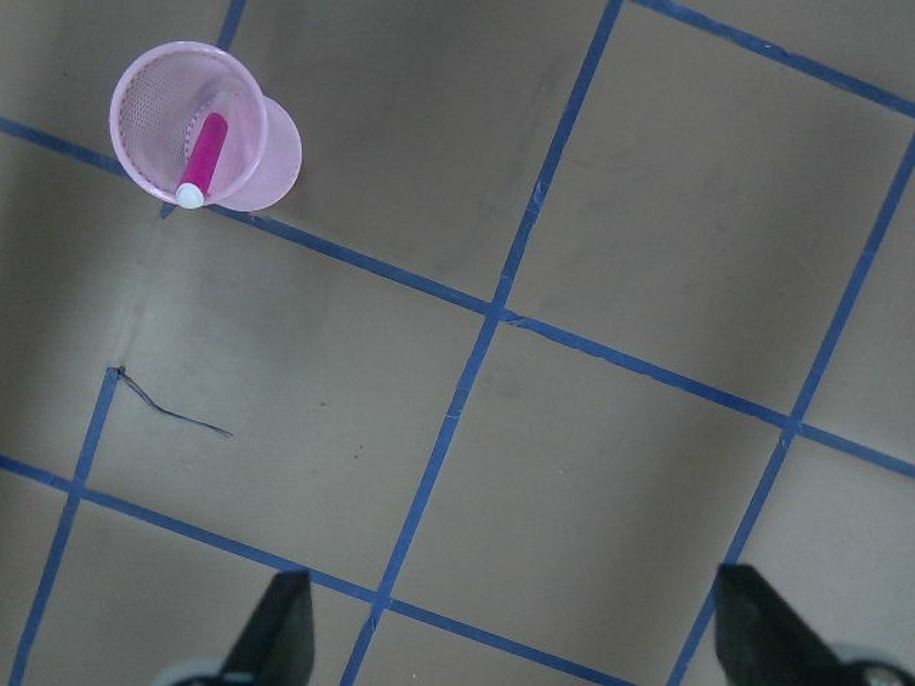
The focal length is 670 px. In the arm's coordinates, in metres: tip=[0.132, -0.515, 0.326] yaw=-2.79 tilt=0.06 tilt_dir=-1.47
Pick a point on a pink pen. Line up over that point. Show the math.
Pink pen: at (192, 192)
Going straight down, the gripper lands at: (472, 397)
Gap right in the image ≈ -0.154 m
Gap up in the image ≈ 0.134 m
Image right, in the arm's axes = (cos(yaw), sin(yaw)) = (cos(-2.79), sin(-2.79)) = (-0.939, -0.344)
Image up, in the arm's axes = (-sin(yaw), cos(yaw)) = (0.344, -0.939)
Move = gap right × image right + gap up × image up = -0.154 × (-0.939, -0.344) + 0.134 × (0.344, -0.939) = (0.191, -0.073) m
New position = tip + move = (0.132, -0.515) + (0.191, -0.073) = (0.323, -0.588) m
Distance to move = √(0.191² + (-0.073)²) = 0.204 m
Lined up before moving (within 0.02 m)? 0.204 ≥ 0.02, so no
